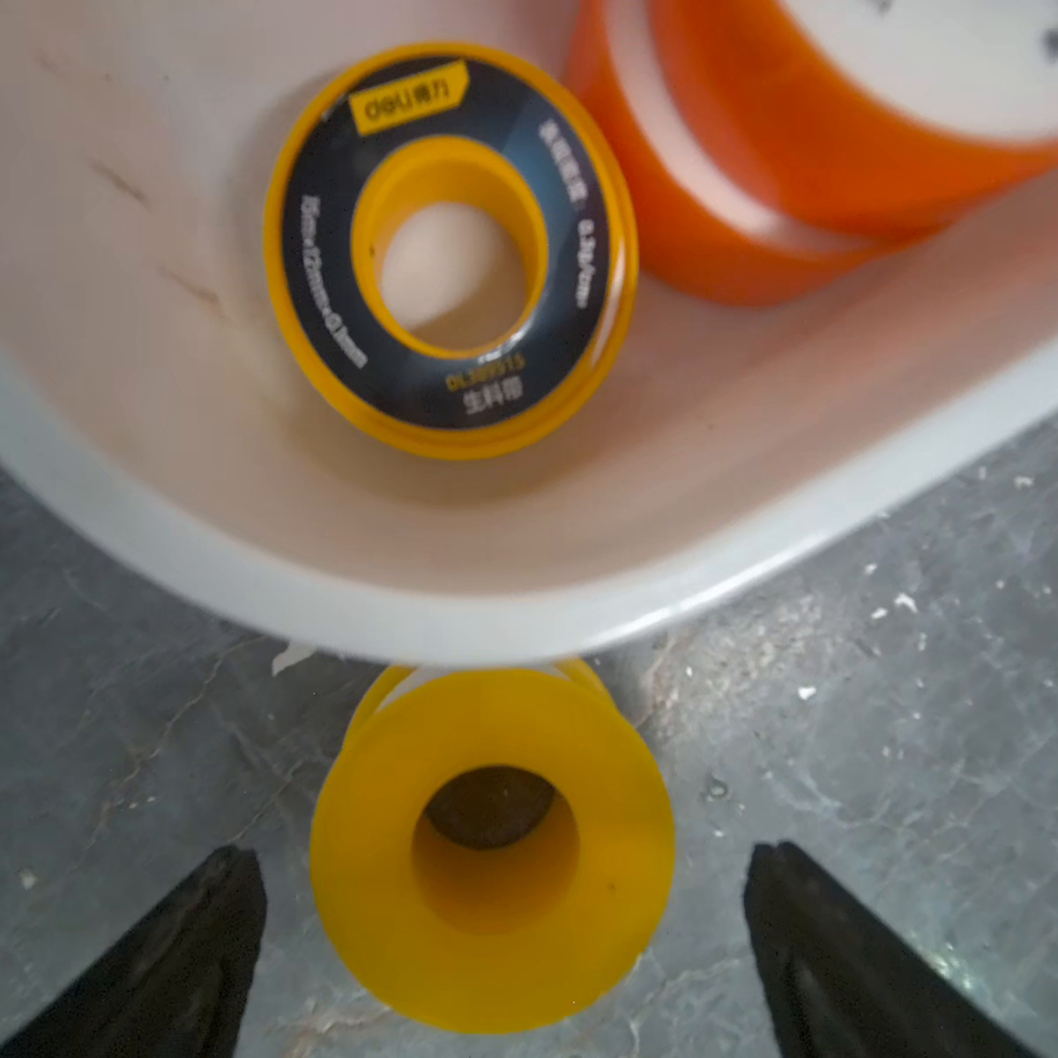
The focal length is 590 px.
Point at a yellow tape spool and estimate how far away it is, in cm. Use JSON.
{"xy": [487, 938], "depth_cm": 9.4}
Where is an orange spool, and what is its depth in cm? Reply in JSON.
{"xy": [740, 255], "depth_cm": 9.1}
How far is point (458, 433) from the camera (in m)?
0.09
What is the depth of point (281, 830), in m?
0.12
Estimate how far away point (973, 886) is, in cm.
13.2
